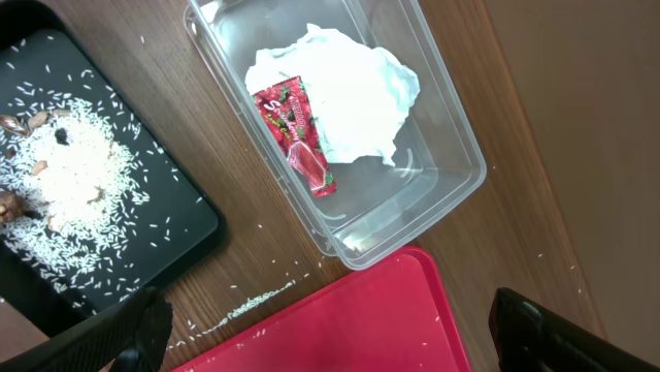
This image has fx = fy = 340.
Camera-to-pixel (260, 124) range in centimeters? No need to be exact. 28 centimetres
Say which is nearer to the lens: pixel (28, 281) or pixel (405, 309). pixel (28, 281)
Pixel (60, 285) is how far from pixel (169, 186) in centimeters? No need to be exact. 14 centimetres
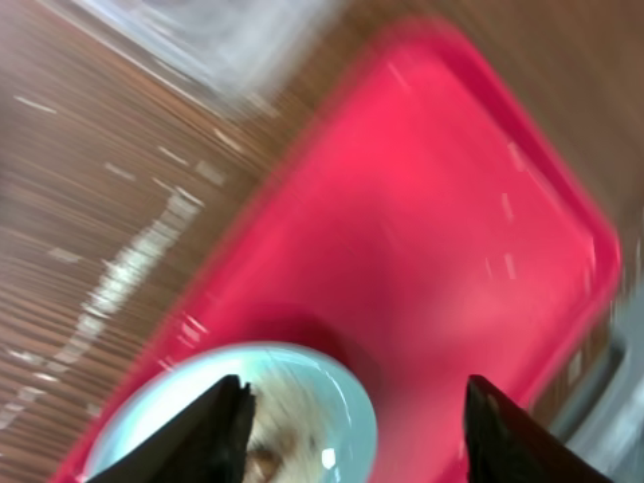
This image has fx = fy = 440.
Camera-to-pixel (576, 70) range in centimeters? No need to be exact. 31 centimetres
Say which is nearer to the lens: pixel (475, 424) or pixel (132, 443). pixel (475, 424)
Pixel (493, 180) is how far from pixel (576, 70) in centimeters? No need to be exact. 11 centimetres
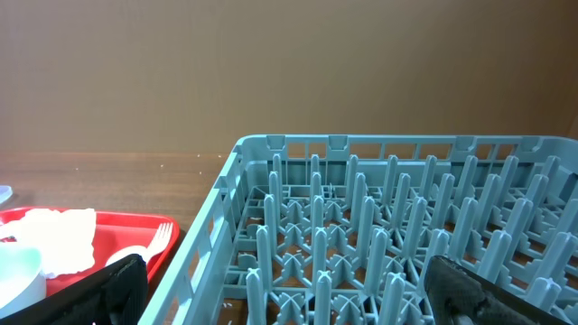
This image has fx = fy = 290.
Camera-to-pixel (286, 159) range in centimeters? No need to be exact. 46 centimetres
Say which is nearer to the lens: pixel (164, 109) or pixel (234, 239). pixel (234, 239)
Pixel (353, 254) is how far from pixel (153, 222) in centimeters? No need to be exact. 27 centimetres
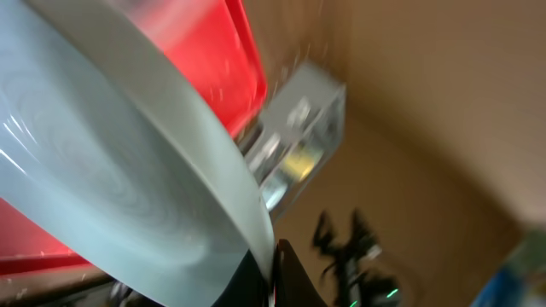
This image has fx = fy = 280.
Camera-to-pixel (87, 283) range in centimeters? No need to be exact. 48 centimetres
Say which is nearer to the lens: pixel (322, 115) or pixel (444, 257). pixel (322, 115)
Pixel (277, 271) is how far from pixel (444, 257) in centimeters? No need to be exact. 97 centimetres
